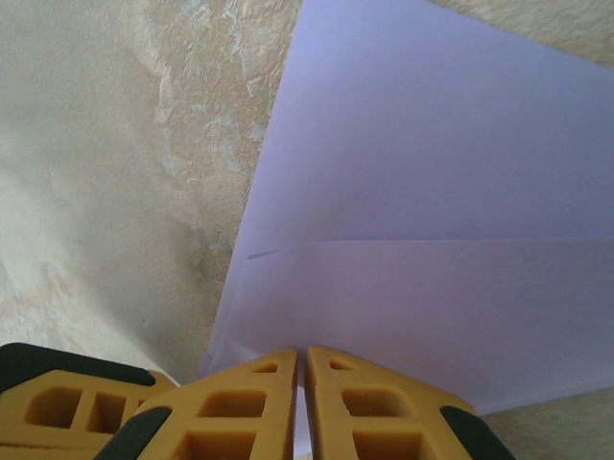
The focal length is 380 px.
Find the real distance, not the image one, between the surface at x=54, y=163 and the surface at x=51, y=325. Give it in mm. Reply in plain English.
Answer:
Roughly 110 millimeters.
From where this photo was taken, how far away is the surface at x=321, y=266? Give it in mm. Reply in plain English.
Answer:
The depth is 80 millimeters.
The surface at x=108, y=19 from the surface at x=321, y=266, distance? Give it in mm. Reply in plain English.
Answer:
Looks like 87 millimeters.
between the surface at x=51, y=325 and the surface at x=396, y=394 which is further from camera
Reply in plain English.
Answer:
Farther: the surface at x=51, y=325
